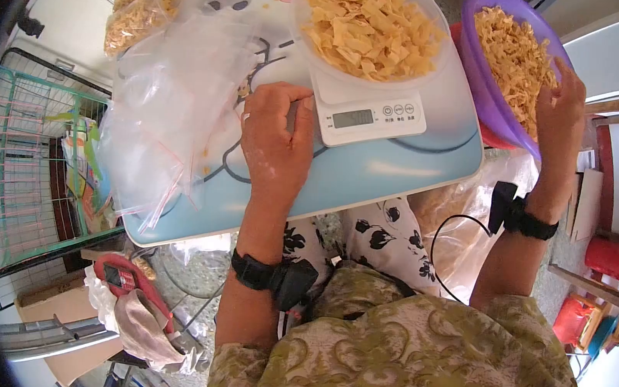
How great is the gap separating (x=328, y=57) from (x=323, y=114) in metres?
0.081

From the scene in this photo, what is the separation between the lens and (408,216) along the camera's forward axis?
36.9cm

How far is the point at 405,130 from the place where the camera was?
0.873 ft

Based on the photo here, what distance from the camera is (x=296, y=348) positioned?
0.719ft

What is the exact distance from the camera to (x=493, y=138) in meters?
0.358

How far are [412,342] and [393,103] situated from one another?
0.889 feet

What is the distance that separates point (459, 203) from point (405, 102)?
310 millimetres

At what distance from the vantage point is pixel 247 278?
0.255m

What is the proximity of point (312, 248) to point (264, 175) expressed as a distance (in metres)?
0.184

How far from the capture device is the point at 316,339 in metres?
0.231

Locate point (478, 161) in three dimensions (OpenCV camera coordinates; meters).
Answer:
(0.252, -0.048, 0.288)

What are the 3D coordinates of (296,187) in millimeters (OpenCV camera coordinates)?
(-13, -6, 241)

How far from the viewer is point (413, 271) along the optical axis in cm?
35.5

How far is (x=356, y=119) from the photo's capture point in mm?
266

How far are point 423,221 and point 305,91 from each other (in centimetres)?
37.6

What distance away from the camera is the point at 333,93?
237 mm

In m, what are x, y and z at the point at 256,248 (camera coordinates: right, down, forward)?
(-0.059, 0.060, 0.251)
